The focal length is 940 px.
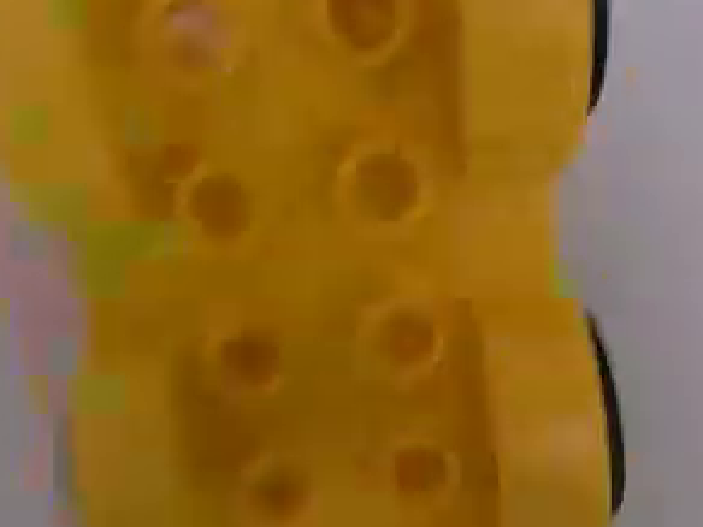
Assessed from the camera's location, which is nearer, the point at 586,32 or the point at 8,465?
the point at 586,32

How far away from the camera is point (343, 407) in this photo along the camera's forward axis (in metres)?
0.10

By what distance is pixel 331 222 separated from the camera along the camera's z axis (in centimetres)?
9.5

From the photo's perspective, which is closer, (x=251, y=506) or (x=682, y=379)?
(x=251, y=506)

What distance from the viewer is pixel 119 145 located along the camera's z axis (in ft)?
0.30

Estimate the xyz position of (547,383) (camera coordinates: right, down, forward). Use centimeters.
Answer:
(2.0, 1.2, 9.2)

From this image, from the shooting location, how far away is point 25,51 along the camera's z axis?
0.08 metres

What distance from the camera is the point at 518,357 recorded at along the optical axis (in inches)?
3.68

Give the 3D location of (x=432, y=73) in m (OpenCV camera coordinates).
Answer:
(0.008, -0.018, 0.091)

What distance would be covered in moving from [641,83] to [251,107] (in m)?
0.05

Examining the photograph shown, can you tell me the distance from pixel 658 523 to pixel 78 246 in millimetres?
89

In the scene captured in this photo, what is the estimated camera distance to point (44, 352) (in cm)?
12.2

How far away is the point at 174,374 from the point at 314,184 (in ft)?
0.08

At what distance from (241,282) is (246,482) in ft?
0.07

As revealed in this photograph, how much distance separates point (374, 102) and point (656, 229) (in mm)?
47

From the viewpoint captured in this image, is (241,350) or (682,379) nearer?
(241,350)

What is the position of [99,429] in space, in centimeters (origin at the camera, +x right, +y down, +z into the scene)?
(-2.5, 1.6, 9.3)

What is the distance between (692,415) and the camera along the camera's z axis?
12.6 cm

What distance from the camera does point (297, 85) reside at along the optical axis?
9.1 centimetres

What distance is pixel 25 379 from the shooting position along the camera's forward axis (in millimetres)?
123
